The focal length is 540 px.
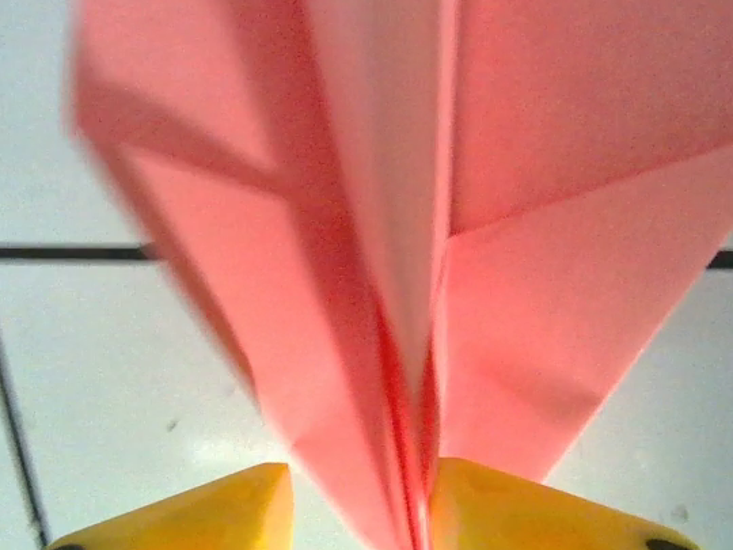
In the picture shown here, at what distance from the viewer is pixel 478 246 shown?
0.345 ft

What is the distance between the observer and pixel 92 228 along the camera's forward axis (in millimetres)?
115

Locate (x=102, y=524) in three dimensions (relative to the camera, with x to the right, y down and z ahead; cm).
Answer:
(-3.5, 3.3, 6.8)

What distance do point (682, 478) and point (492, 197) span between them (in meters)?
0.077

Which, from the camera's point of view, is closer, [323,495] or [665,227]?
[665,227]

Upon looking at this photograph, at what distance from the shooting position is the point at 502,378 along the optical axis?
0.112m

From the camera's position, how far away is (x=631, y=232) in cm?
10.3

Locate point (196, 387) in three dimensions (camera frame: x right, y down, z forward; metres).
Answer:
(-0.040, 0.027, 0.125)

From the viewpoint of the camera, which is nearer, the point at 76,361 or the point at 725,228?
the point at 725,228

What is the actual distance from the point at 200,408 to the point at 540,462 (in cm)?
7.9

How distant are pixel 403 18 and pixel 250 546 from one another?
0.086m

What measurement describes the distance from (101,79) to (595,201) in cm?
9.9

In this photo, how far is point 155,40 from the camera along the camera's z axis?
102 mm

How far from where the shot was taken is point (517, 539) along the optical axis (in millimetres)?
69

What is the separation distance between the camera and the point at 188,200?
0.363ft

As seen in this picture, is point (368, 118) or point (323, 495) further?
point (323, 495)

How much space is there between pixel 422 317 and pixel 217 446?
0.202 feet

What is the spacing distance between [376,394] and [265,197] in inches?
1.88

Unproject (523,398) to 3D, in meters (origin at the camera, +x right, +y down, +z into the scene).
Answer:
(0.033, 0.026, 0.113)

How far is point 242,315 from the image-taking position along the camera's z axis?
0.382 ft

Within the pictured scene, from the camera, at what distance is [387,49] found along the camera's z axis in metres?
0.096
